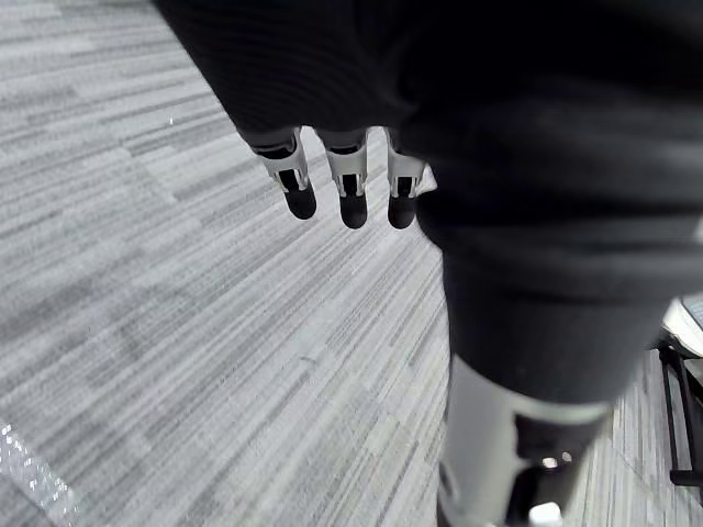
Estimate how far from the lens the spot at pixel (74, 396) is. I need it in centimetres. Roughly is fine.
41 cm.

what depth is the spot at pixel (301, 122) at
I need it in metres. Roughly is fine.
0.08 m.

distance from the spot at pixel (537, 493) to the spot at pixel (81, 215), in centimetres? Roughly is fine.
66 cm.

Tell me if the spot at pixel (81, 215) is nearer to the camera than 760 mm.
Yep.

